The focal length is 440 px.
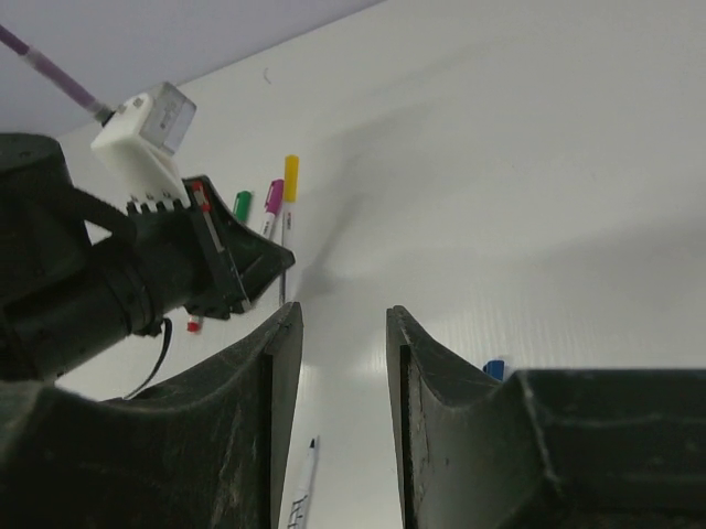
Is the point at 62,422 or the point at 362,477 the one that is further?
the point at 362,477

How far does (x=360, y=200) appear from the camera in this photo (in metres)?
0.41

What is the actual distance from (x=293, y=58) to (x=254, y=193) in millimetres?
204

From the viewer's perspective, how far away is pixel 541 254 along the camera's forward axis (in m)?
0.32

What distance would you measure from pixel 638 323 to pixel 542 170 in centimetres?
13.9

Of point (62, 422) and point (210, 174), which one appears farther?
point (210, 174)

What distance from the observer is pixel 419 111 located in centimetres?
43.0

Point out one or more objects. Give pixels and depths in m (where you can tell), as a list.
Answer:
- blue cap (493, 370)
- yellow cap (289, 175): 0.465 m
- red cap (195, 324)
- uncapped pen (300, 486): 0.318 m

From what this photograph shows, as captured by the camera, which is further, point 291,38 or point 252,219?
point 291,38

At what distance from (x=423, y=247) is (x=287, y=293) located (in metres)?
0.13

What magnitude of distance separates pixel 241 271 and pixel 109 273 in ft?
0.33

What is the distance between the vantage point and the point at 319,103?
0.50 meters

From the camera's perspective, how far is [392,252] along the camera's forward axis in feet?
1.23

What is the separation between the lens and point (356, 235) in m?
0.40

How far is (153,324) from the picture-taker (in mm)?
272

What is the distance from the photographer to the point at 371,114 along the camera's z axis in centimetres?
45.7

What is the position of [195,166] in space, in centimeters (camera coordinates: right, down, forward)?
(-20.8, -11.9, 54.4)

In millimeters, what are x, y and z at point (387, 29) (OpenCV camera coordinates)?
(31, -272, 505)
